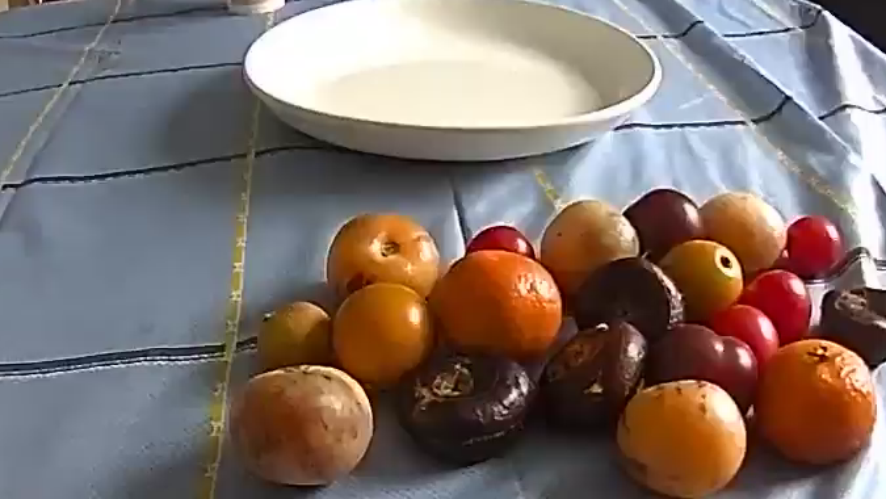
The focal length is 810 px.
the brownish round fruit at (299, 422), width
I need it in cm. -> 4 centimeters
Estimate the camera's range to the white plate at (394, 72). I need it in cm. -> 53 centimeters
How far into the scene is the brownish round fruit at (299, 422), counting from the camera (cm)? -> 24 centimeters
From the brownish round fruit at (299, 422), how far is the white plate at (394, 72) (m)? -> 0.36 meters
